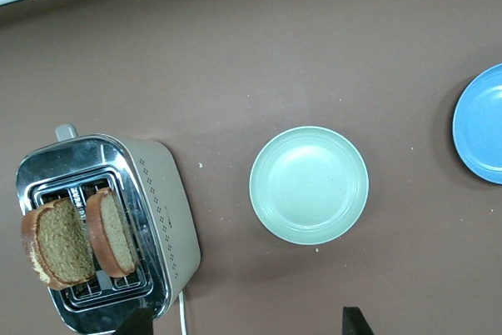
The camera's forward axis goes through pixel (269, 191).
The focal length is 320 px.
> Please provide the camera-relative position of the bread slice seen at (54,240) as an (x, y, z) triple in centimeters, using the convention x right, y down, z forward.
(-25.3, 5.7, 37.6)
> Using the camera's axis convention (x right, y down, z forward), give the vector in centimeters that goes from the gripper's fingertips to the toaster.
(-22.4, -9.2, 22.3)
